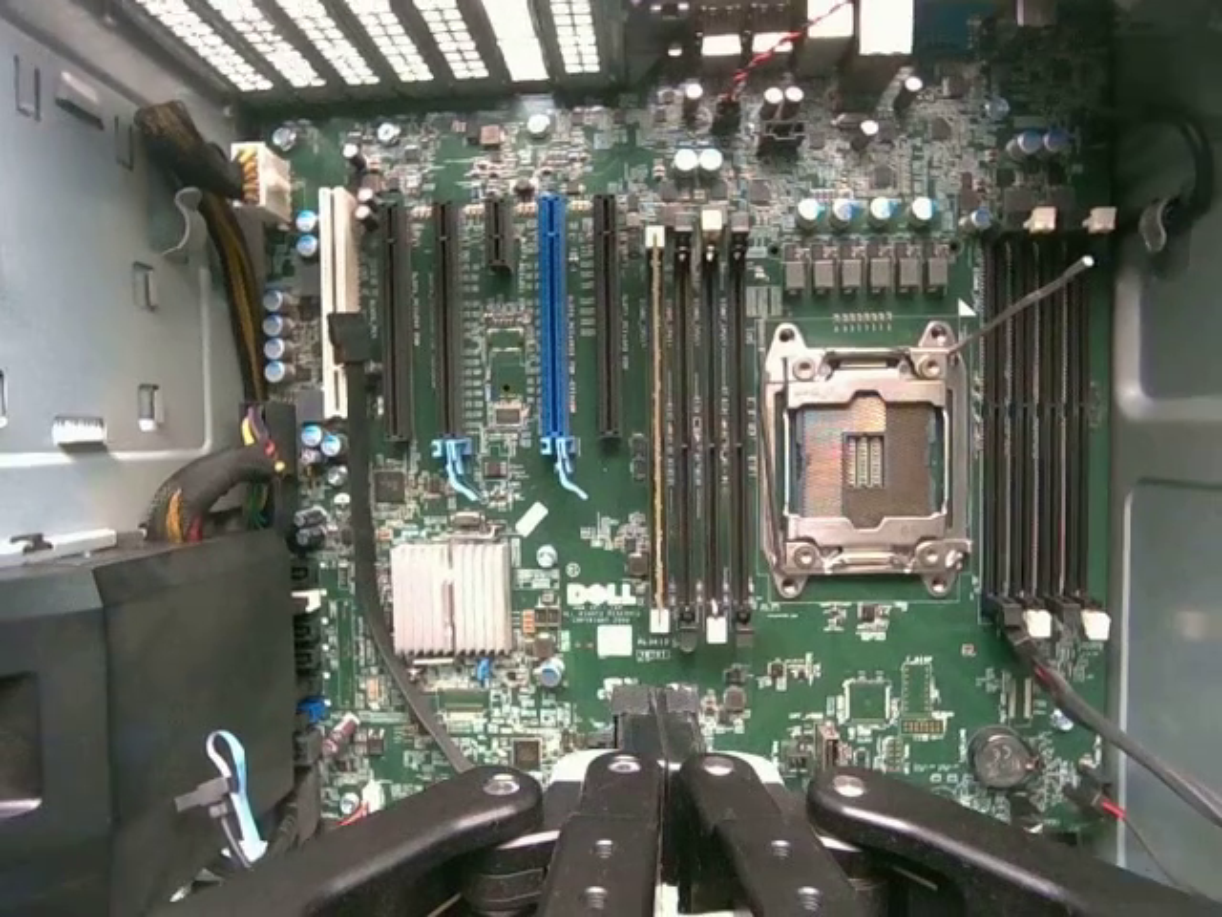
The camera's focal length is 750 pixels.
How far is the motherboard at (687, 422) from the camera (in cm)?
28.6
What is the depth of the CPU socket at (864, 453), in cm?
28.0
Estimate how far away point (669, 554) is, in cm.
28.7
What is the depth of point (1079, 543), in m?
0.277
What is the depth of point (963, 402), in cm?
28.0
